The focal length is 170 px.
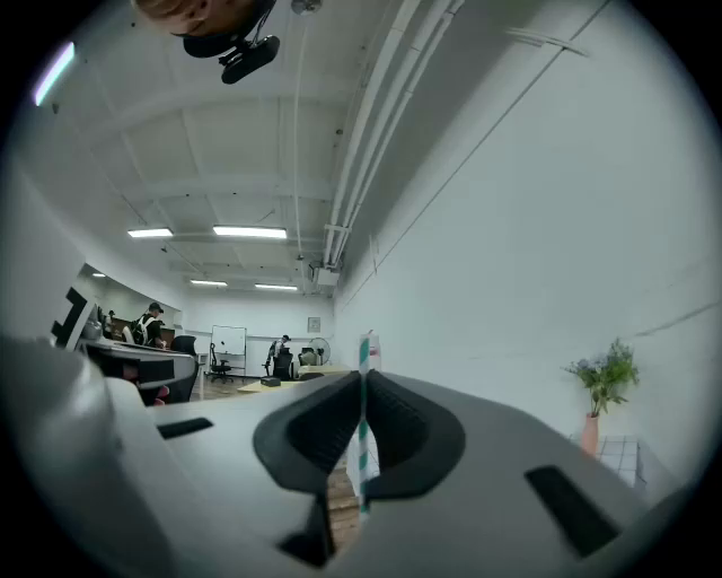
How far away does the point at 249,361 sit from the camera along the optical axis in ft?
16.293

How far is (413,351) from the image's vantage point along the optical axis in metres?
1.321

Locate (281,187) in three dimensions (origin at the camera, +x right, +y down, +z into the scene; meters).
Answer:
(-1.437, -1.751, 2.561)

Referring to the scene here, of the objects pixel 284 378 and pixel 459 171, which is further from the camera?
pixel 284 378

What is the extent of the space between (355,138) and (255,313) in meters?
6.113

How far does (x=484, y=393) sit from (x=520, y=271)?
604mm

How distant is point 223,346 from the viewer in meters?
4.758

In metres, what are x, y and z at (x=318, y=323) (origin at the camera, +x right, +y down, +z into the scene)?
(-1.663, 1.308, 6.109)

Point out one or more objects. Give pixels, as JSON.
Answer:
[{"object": "thin straw", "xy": [363, 437]}]

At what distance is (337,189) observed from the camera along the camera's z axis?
5.873 feet

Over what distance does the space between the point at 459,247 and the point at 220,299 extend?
7.188 metres

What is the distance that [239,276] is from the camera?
4.730 metres

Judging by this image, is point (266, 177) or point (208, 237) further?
point (208, 237)

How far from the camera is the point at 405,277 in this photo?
154.9 cm

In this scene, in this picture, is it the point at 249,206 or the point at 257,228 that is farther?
the point at 249,206

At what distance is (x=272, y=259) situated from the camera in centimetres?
446.3

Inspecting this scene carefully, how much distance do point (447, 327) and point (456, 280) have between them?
0.299m

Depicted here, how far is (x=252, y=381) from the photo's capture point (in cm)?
457.6
